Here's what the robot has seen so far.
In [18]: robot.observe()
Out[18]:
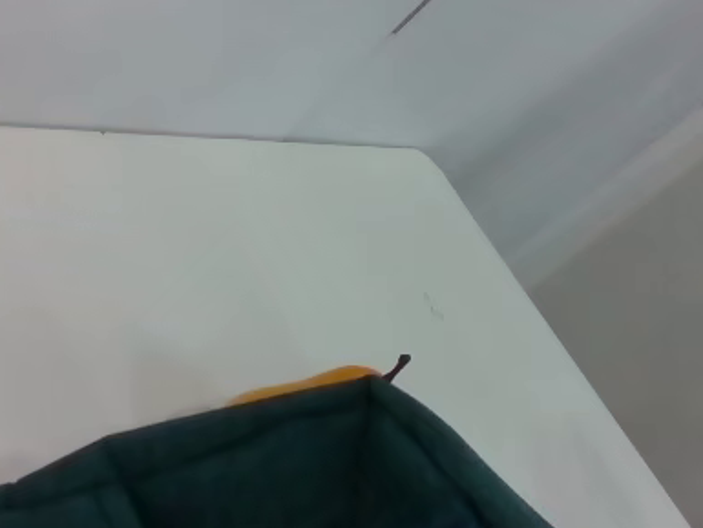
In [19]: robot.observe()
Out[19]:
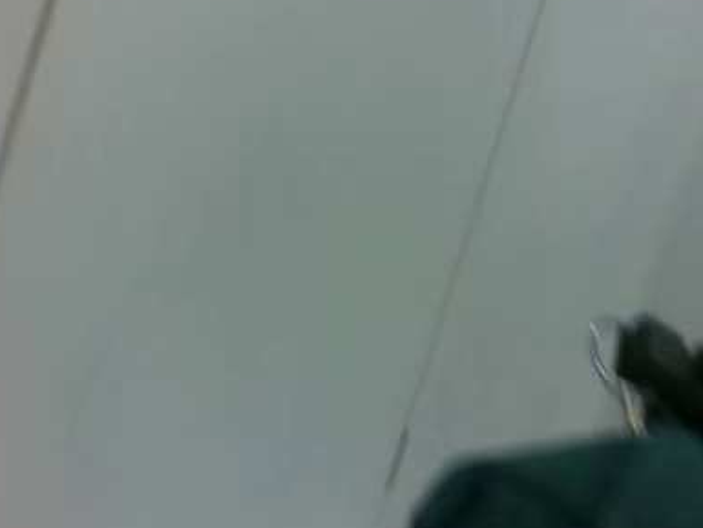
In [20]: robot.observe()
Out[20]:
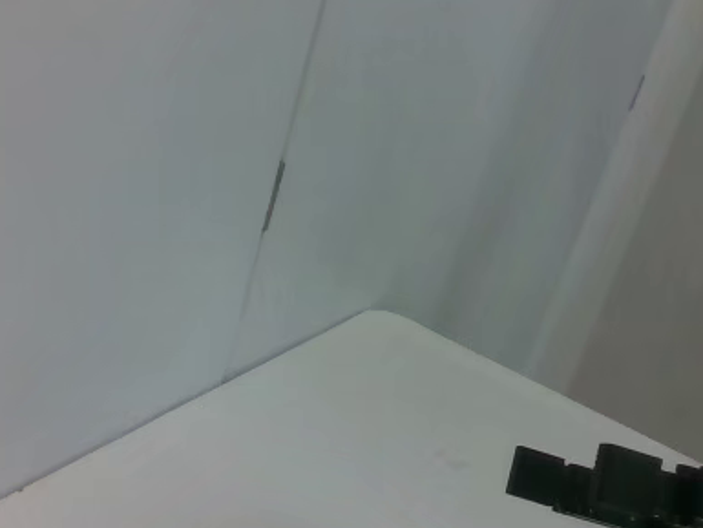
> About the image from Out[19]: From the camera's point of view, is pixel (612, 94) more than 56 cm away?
Yes.
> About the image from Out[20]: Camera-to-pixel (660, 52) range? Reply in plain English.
In camera coordinates, pixel (660, 52) has a depth of 120.4 cm.
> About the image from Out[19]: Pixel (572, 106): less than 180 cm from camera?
Yes.
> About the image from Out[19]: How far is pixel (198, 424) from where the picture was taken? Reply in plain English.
From the lens, pixel (198, 424) is about 59.4 cm away.
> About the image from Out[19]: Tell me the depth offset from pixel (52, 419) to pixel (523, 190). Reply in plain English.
The depth of pixel (523, 190) minus the depth of pixel (52, 419) comes out to 27.5 cm.
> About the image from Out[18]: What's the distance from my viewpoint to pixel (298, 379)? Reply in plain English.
Relative to the camera, pixel (298, 379) sits at a depth of 59.2 cm.
